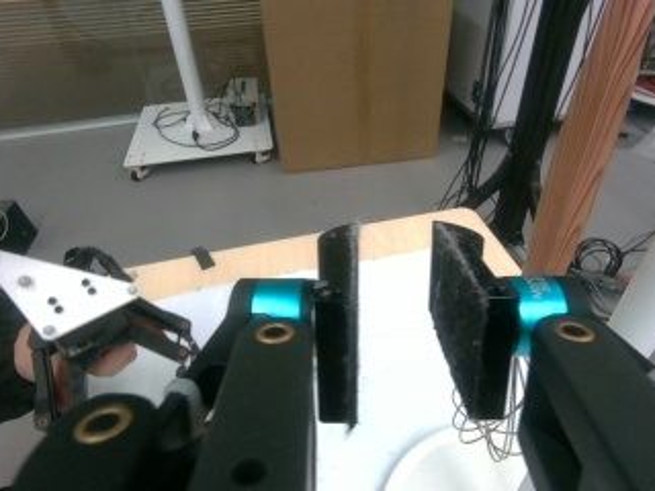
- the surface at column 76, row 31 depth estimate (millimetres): 2199
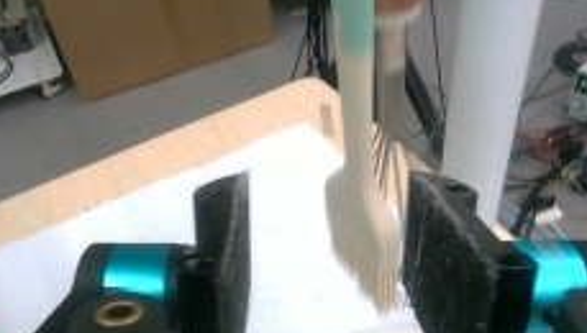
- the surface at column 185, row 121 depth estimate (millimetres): 1750
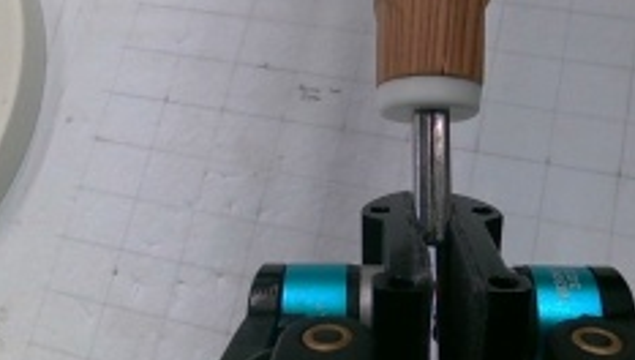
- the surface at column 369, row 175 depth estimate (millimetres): 208
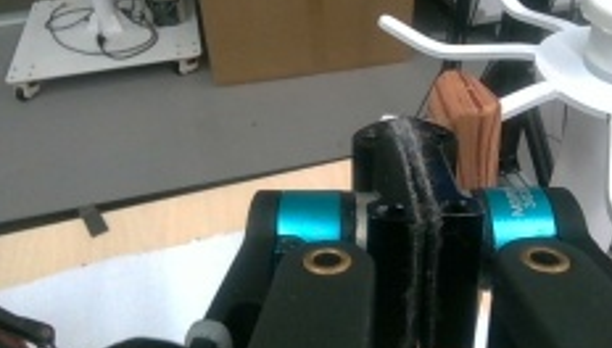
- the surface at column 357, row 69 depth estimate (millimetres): 2052
